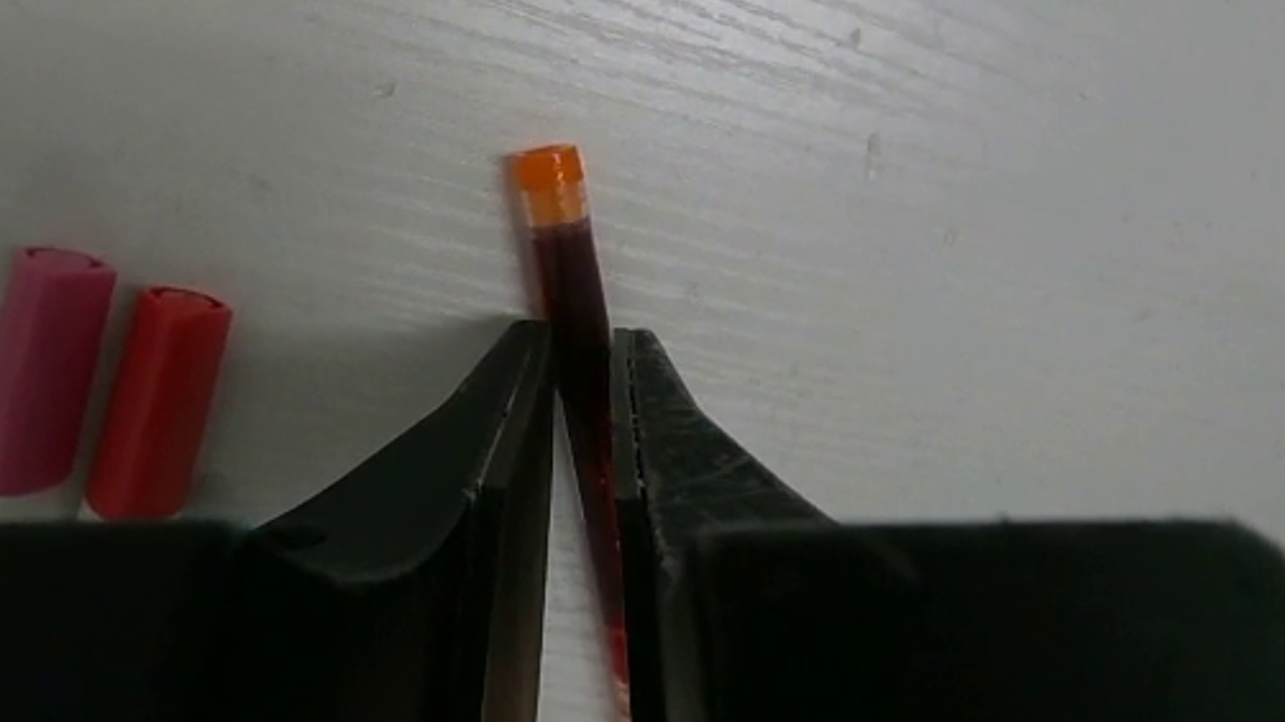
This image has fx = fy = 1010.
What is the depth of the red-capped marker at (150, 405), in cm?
12.5
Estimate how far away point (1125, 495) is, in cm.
19.0
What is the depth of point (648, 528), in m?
0.077
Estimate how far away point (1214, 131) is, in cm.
18.2
